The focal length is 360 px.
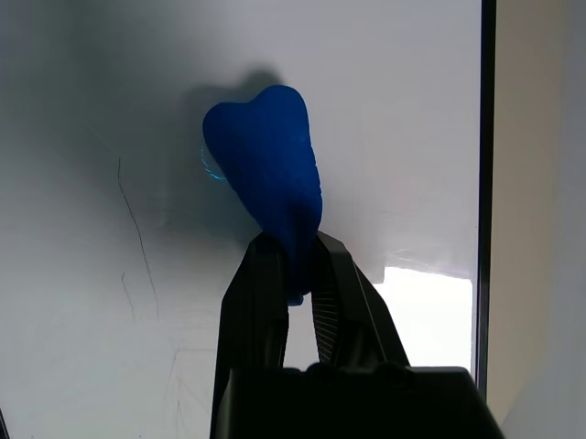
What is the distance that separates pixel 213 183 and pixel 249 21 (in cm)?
5.8

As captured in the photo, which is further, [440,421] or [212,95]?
[212,95]

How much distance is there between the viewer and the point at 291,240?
11.7cm

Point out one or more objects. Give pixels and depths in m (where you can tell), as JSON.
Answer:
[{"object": "blue eraser", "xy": [266, 155], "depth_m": 0.116}, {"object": "board", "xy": [403, 137]}]

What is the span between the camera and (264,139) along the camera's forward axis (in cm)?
11.5

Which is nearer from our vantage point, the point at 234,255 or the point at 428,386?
the point at 428,386

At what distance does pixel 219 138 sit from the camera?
11.5cm

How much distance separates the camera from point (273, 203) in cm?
11.8

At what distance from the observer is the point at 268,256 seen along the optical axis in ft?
0.331

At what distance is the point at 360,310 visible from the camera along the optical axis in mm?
87

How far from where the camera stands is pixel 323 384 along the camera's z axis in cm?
6.3

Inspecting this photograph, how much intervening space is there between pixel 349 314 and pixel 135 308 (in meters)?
0.096

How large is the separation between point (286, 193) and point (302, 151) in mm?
15

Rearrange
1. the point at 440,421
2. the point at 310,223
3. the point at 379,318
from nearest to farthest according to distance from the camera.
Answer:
1. the point at 440,421
2. the point at 379,318
3. the point at 310,223

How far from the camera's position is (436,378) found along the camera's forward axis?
2.65 inches

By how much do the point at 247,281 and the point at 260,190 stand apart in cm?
3.7

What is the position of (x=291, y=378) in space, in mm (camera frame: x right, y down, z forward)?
(1, 28, 64)

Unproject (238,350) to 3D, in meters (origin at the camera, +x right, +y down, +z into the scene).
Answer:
(-0.010, 0.028, 0.075)
